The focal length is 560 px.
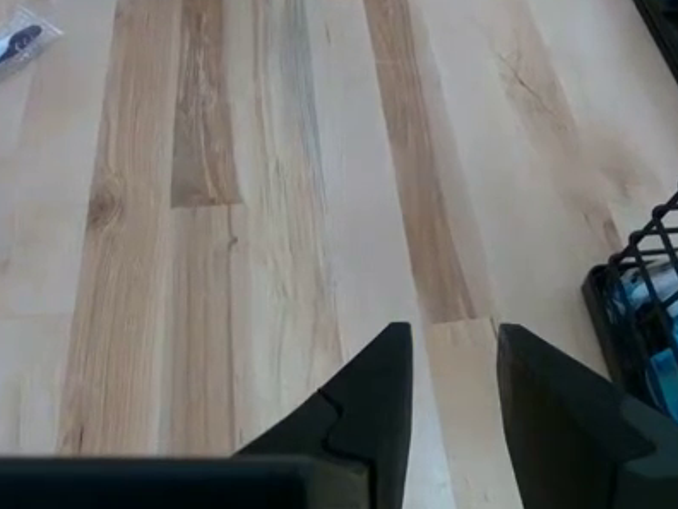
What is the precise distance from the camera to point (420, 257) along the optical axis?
0.31 meters

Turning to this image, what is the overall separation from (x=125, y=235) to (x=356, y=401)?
0.27 m

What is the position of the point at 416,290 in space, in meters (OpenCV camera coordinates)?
(0.044, 0.020, 0.304)

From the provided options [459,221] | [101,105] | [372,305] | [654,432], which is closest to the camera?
[654,432]

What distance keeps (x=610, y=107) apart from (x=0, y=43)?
1.342 feet

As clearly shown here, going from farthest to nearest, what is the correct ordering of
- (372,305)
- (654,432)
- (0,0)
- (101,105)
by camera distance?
1. (0,0)
2. (101,105)
3. (372,305)
4. (654,432)

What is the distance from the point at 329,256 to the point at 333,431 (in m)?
0.25

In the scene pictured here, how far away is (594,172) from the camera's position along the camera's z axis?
34.6cm

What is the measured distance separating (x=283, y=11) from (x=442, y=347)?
0.27 meters

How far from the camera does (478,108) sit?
1.212ft

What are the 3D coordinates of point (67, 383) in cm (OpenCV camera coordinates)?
(-12.7, 6.1, 27.9)

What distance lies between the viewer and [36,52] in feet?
1.25

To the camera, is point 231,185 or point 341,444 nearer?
point 341,444

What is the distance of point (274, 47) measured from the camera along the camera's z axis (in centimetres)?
39.2

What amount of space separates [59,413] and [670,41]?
465 millimetres

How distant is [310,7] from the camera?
413mm

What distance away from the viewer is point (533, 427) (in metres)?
0.08

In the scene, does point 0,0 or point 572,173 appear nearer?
point 572,173

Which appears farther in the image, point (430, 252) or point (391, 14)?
point (391, 14)

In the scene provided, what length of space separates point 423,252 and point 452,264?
1.8 centimetres

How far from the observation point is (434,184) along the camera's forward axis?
1.111 feet

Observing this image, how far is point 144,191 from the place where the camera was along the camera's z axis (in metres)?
0.33

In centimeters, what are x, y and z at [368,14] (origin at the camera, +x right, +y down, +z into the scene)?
(2.3, -17.9, 41.1)
